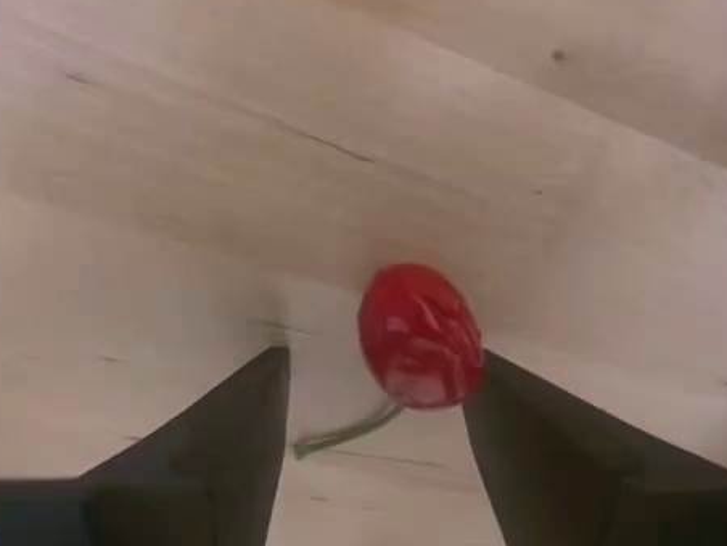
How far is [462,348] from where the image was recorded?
9.2 cm

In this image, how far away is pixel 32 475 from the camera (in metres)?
0.11

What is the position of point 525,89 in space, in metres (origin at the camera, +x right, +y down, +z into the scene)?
(0.026, -0.030, 0.087)

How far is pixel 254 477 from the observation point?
0.247 feet

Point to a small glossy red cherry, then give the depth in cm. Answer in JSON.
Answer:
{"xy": [420, 335], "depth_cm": 9.0}

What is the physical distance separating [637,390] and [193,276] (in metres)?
0.10

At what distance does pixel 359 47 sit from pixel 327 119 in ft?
0.04

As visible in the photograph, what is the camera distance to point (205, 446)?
6.3 centimetres

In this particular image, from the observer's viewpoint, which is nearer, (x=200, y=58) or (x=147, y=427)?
(x=200, y=58)

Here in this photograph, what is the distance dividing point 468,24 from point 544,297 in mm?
54

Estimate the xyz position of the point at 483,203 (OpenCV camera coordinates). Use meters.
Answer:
(0.022, -0.013, 0.096)

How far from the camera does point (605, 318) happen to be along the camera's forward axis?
11.2cm

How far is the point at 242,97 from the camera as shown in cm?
8.1

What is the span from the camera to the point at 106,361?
10.0 cm

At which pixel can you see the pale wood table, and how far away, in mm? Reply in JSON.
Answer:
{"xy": [63, 223], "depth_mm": 86}

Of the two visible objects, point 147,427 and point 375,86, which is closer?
point 375,86

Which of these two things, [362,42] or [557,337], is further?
[557,337]

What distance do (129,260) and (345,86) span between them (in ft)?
0.16

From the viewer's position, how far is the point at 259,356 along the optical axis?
0.320 feet
